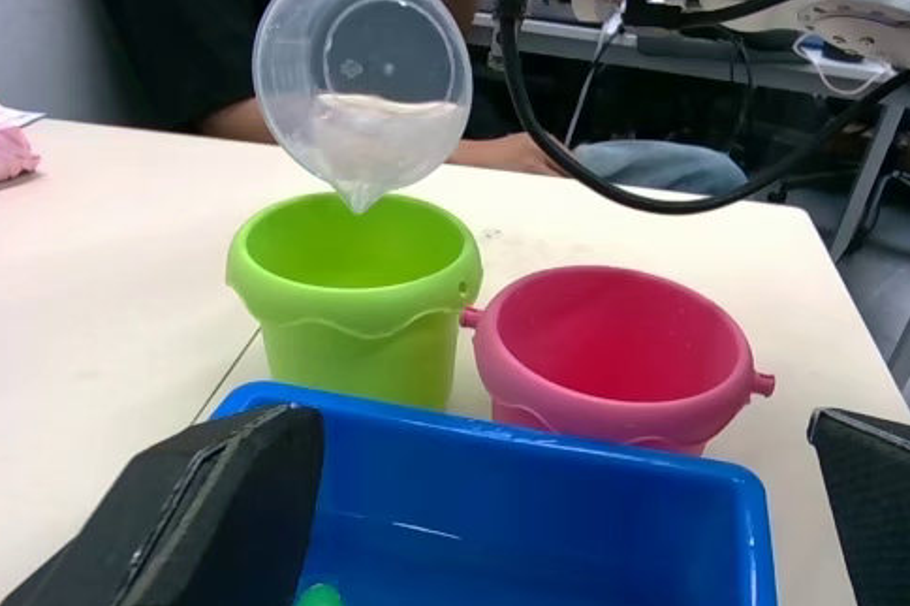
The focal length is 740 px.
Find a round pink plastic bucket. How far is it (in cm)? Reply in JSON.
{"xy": [606, 352], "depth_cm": 34.0}
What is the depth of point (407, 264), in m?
0.368
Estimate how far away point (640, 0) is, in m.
0.271
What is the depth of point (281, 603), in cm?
7.9
